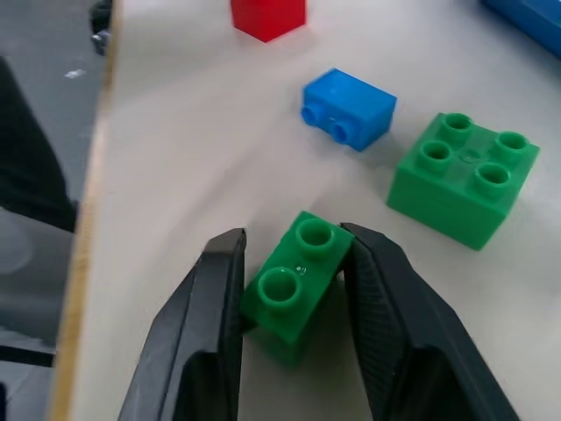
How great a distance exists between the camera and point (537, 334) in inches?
3.57

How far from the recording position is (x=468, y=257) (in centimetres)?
10.6

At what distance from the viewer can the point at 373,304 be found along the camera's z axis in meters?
0.072

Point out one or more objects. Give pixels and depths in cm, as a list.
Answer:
- small green two-stud block (293, 284): 7.8 cm

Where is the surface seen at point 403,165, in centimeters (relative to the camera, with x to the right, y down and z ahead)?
(3.9, -1.3, 10.5)

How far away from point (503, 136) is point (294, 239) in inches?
2.82

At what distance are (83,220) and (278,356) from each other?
84 mm

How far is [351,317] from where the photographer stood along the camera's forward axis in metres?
0.089

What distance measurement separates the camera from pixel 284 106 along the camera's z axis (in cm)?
16.0

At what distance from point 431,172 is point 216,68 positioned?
13.3cm

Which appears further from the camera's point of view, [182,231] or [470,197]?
[182,231]

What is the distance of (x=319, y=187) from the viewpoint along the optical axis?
12.9cm

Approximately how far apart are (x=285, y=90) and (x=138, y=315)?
0.120 m

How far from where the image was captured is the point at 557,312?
0.094m

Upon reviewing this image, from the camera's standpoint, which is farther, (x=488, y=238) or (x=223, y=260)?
(x=488, y=238)

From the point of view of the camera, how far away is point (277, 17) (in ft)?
0.630

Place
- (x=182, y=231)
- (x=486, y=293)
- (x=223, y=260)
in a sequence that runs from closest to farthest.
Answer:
1. (x=223, y=260)
2. (x=486, y=293)
3. (x=182, y=231)

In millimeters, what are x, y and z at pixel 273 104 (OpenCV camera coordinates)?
(-1, -49, 161)
